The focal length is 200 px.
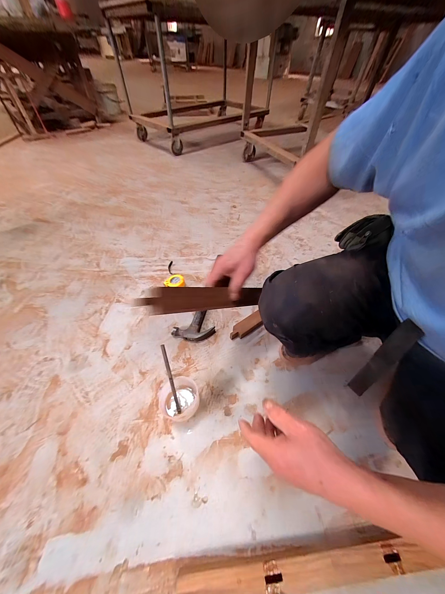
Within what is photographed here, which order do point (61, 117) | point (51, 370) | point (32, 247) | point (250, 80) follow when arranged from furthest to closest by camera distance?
point (61, 117) → point (250, 80) → point (32, 247) → point (51, 370)

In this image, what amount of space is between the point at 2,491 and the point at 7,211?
1.323 m

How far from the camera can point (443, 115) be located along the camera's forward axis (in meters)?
0.181

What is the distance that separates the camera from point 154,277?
820 mm

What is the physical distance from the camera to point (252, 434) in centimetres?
28.5

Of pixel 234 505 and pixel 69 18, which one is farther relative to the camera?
pixel 69 18

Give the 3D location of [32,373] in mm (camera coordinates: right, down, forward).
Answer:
(-556, 221, 580)

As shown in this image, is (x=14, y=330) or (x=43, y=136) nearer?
(x=14, y=330)

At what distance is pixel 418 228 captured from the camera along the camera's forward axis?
0.730 ft

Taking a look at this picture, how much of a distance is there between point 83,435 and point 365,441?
693mm

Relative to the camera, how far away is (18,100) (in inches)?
67.15

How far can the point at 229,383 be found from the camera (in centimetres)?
57.5

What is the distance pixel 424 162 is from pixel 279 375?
0.536m

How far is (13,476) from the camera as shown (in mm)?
440

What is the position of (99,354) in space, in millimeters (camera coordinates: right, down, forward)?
(-381, 176, 618)

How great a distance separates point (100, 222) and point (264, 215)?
87.3 centimetres

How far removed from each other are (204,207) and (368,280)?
1030 mm

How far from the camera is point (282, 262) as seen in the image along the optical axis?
2.941 feet

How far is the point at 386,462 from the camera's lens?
470 millimetres

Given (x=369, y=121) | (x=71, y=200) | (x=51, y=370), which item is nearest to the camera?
(x=369, y=121)

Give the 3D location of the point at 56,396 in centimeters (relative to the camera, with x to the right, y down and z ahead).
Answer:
(-45.6, 26.9, 54.2)

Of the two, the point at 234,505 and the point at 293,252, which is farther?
the point at 293,252

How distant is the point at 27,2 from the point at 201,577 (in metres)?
3.153
